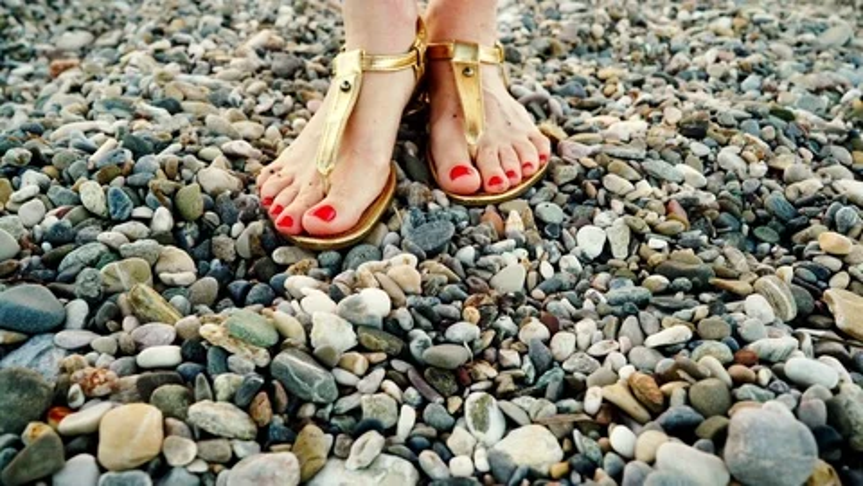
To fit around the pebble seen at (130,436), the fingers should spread 36 mm.
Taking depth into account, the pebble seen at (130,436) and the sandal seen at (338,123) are 289 mm apart.
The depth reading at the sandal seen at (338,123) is 858 mm.
